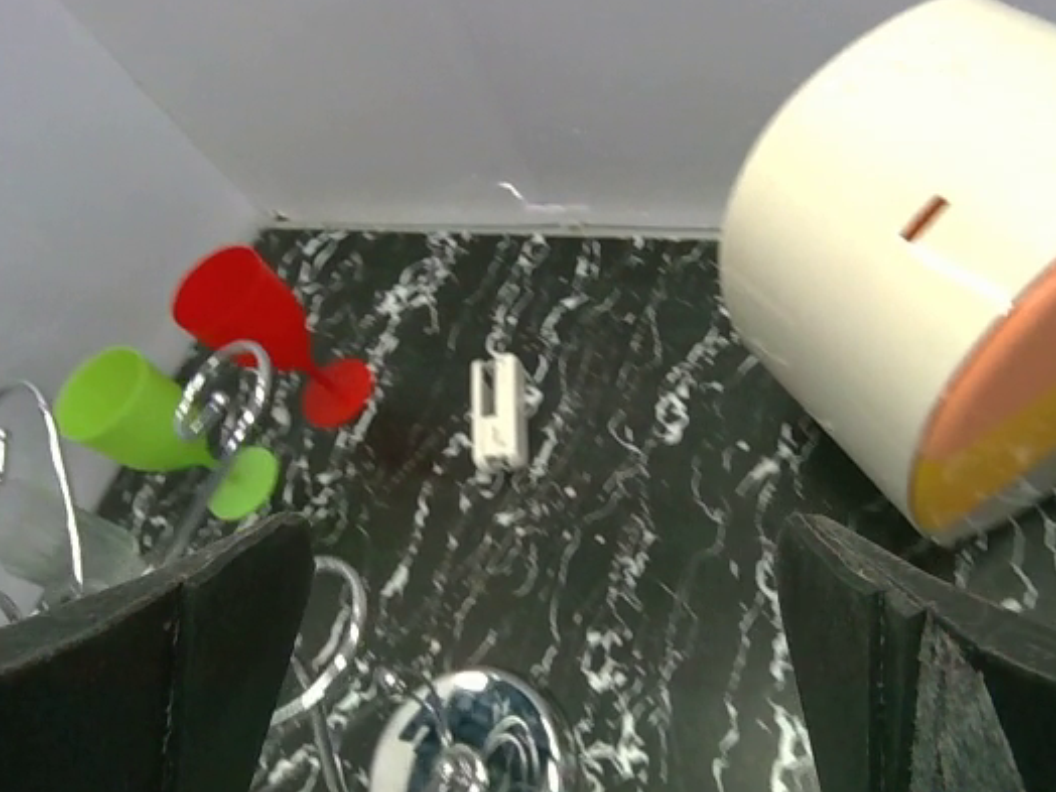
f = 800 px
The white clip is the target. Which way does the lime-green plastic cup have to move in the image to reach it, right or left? Right.
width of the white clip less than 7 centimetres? Yes.
